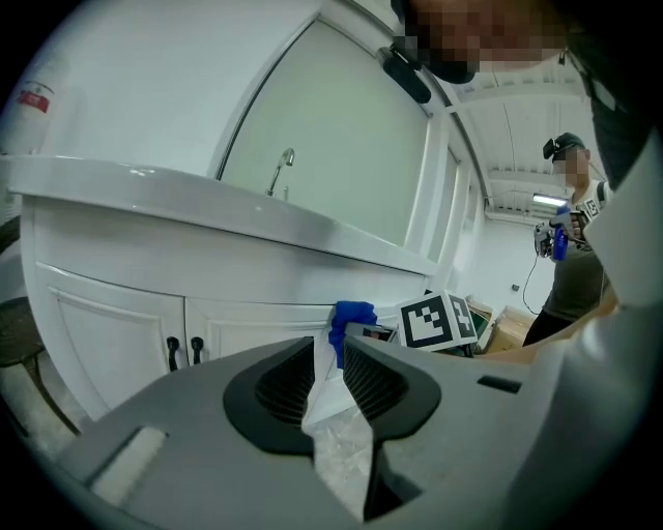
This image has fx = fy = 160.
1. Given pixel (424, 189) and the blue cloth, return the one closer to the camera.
the blue cloth
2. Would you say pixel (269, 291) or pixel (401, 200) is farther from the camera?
pixel (401, 200)
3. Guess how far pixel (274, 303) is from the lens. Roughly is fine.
9 inches
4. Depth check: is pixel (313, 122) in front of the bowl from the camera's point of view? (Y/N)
I don't see the bowl anywhere in the frame.
